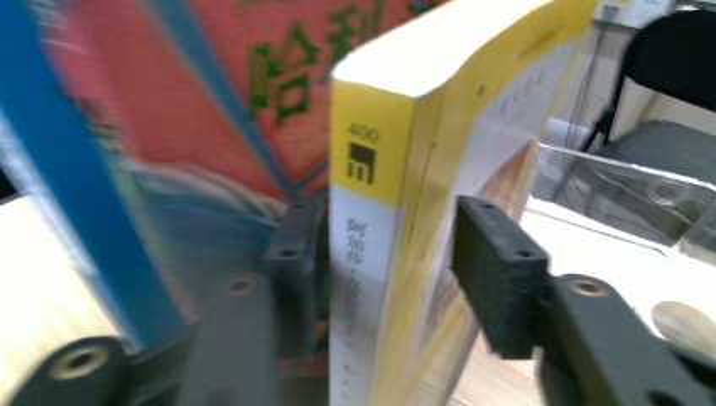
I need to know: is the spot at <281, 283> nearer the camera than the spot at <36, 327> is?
Yes

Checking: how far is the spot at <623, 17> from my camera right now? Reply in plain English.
It's roughly 1.017 metres from the lens.

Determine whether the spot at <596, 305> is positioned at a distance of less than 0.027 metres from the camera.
No

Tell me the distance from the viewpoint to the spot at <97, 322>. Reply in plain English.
I'd say 0.265 metres.

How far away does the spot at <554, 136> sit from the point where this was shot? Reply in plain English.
Roughly 1.334 metres from the viewpoint.

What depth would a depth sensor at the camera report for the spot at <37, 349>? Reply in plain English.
The depth is 0.249 metres.

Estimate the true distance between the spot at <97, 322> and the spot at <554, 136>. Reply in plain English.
~1.442 metres

